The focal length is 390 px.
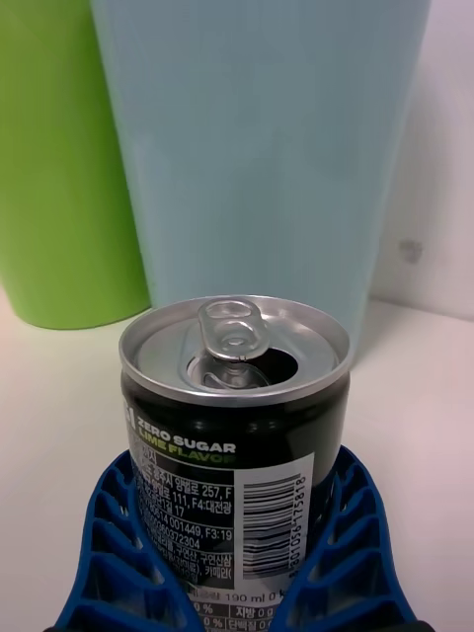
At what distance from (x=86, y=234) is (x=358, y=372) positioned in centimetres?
21.2

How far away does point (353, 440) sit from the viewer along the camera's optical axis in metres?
0.217

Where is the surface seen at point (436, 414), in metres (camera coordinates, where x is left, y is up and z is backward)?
(-0.122, -0.057, -0.231)

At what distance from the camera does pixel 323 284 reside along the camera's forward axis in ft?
0.663

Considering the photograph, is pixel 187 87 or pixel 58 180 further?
pixel 58 180

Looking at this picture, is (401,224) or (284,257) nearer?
(284,257)

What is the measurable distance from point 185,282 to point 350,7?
0.437 feet

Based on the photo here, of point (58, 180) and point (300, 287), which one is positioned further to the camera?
point (58, 180)

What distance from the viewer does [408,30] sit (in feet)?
0.485

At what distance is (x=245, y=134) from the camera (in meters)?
0.154

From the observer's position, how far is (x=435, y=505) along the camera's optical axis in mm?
185

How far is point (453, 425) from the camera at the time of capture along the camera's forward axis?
224 millimetres

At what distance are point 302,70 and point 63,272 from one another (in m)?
0.214

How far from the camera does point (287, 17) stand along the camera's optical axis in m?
0.128

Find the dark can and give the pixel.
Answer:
[236, 395]

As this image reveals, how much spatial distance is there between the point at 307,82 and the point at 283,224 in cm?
5.7

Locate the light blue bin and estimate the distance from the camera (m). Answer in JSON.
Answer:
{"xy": [257, 149], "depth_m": 0.157}

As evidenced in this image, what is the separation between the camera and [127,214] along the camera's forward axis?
11.09 inches

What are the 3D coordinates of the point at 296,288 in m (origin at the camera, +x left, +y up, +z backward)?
(-0.032, 0.015, -0.198)
